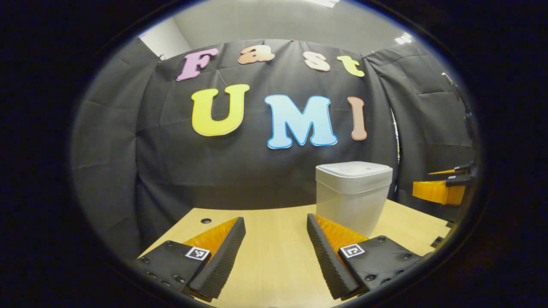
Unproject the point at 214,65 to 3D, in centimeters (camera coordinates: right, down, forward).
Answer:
(-39.5, -70.9, 66.0)

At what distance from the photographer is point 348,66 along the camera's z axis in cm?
74.5

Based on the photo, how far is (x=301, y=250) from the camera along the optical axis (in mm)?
371

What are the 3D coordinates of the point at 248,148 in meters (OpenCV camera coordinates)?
(-0.131, -0.059, 0.714)

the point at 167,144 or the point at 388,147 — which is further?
the point at 388,147

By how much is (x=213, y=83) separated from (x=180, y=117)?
315 mm

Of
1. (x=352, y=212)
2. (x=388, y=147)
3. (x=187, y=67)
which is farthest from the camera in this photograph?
(x=388, y=147)

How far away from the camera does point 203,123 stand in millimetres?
678

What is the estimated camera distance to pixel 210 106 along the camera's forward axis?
2.220ft

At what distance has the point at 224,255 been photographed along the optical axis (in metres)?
0.07

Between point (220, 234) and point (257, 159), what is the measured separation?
629 millimetres

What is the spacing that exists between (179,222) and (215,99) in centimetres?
80.1

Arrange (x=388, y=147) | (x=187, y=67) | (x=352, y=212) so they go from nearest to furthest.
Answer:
1. (x=352, y=212)
2. (x=187, y=67)
3. (x=388, y=147)

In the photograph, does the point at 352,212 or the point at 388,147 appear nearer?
the point at 352,212

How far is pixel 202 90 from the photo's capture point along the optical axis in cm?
66.7

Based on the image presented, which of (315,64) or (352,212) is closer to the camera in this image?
(352,212)

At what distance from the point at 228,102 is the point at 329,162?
2.333 ft

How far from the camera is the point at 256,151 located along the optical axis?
2.360ft

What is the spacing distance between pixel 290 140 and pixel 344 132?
0.36 m

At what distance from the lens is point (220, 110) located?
2.258 ft

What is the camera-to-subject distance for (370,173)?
30.4cm

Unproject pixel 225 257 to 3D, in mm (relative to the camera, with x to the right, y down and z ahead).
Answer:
(-35, 83, 70)

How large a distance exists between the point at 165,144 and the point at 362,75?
62.92 inches
